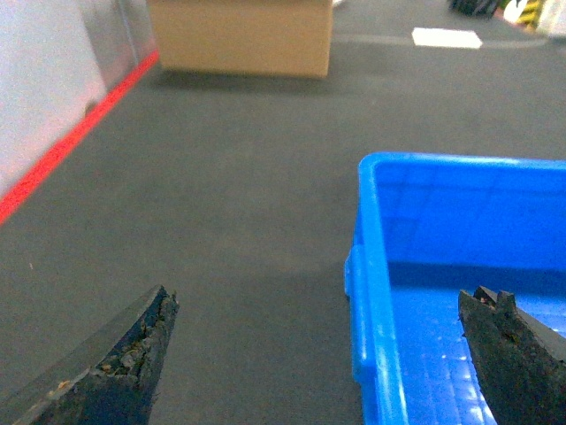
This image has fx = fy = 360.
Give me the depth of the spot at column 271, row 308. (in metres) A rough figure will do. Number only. 0.43
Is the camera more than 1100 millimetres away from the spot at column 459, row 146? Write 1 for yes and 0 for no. 0
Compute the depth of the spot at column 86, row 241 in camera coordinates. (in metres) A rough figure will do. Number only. 0.52
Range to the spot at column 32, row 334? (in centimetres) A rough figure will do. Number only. 41
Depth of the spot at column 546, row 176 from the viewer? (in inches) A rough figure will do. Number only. 14
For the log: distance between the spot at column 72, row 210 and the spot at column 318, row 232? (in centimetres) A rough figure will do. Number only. 40
